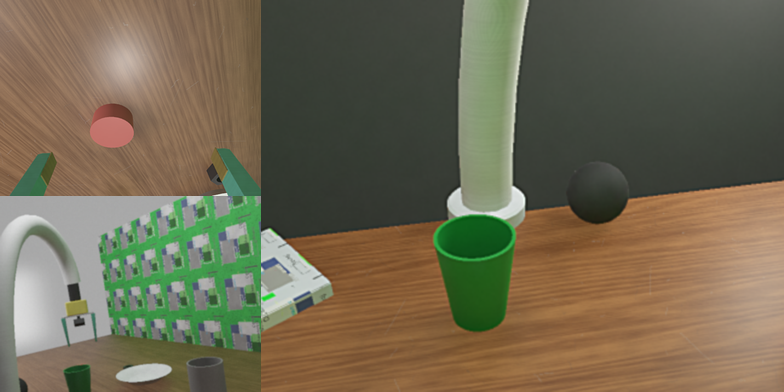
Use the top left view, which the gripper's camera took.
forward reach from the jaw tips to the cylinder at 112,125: 6cm
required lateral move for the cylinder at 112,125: Left
